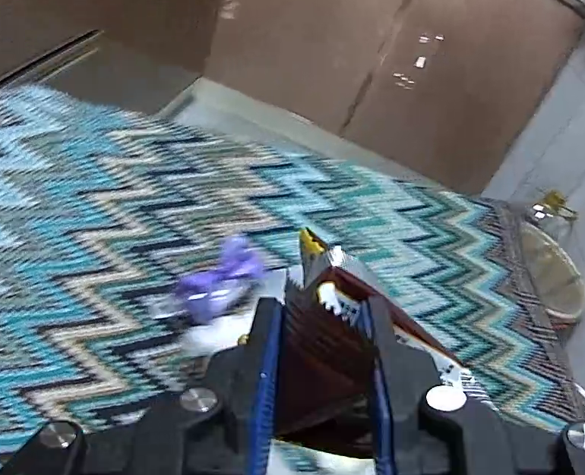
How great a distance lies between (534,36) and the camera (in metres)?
0.97

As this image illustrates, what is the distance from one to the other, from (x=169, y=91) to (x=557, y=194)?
0.97 m

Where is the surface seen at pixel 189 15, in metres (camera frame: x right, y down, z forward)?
(-0.241, -0.496, 0.953)

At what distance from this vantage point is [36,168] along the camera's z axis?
1.111 ft

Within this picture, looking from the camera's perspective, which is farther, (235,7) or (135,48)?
(235,7)

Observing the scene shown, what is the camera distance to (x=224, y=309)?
30.1 cm

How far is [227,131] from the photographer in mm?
1281

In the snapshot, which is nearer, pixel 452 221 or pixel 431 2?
pixel 452 221

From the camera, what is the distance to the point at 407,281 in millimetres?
405

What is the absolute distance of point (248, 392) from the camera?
0.09 m

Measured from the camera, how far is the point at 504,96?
1101 mm

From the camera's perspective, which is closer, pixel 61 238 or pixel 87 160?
pixel 61 238

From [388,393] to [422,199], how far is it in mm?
437

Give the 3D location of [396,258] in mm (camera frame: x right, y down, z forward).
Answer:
(95, 20, 422)

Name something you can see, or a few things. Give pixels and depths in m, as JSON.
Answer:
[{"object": "dark red foil wrapper", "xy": [329, 346], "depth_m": 0.110}, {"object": "zigzag rug", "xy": [24, 284], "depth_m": 0.272}]

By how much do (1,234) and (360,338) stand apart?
0.950 feet

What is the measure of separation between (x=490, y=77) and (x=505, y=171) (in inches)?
10.67

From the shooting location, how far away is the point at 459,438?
0.226 feet
